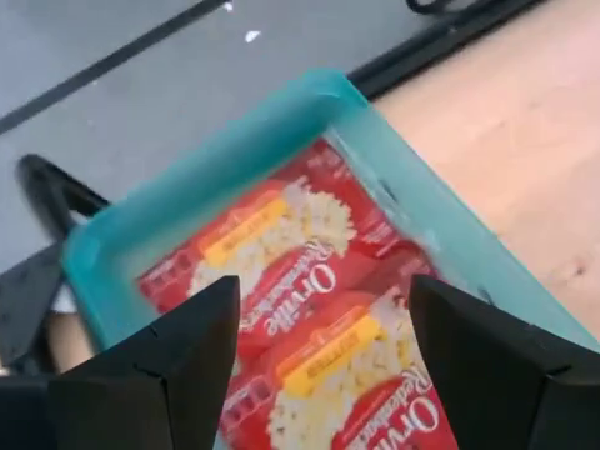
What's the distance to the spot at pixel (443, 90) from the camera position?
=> About 28.5 centimetres.
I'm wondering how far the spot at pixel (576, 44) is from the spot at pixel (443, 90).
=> About 9.7 centimetres.
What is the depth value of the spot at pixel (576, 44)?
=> About 28.3 centimetres.
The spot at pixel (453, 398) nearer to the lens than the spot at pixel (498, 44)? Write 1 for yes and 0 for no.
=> 1
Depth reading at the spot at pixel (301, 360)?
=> About 22.0 centimetres.
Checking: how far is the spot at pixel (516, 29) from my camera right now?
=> About 29.3 centimetres.
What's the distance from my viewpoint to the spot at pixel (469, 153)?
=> About 26.9 centimetres.
